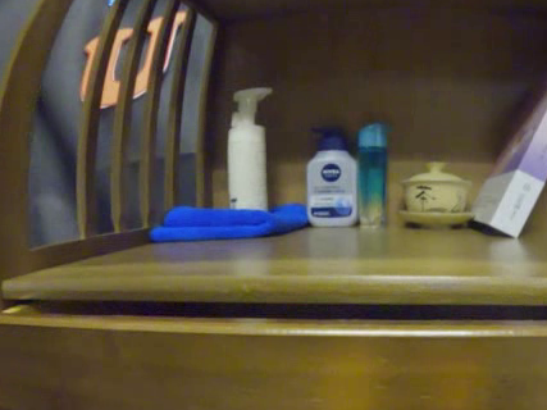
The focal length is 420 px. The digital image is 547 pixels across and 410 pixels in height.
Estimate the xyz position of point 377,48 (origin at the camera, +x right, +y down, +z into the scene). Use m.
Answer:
(0.115, -0.248, 0.519)

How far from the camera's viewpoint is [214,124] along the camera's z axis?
585 mm

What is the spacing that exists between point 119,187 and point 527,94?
0.483m

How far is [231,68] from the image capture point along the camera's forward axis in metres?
0.580

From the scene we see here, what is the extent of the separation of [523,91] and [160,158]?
0.449m

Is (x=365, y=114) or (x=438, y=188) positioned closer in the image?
(x=438, y=188)

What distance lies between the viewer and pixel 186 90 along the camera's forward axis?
577 mm

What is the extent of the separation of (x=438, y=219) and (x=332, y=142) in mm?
168

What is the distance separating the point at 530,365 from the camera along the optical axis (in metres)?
0.105

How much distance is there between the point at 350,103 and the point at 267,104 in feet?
0.363

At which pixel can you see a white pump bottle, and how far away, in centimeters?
(247, 153), 48.8 centimeters

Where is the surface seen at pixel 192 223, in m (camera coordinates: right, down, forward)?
(-0.083, 0.018, 0.430)

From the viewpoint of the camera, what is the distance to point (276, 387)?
0.132m

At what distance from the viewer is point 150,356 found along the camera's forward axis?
148 mm

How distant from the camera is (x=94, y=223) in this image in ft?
1.178

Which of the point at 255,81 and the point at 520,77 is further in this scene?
the point at 255,81

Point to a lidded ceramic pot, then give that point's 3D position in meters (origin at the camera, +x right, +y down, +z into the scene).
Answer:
(436,194), at (0.167, -0.018, 0.420)

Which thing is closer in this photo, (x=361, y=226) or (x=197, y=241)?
(x=197, y=241)

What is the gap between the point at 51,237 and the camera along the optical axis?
39.92 inches

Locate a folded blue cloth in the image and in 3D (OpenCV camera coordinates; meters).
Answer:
(226,223), at (-0.047, 0.019, 0.420)
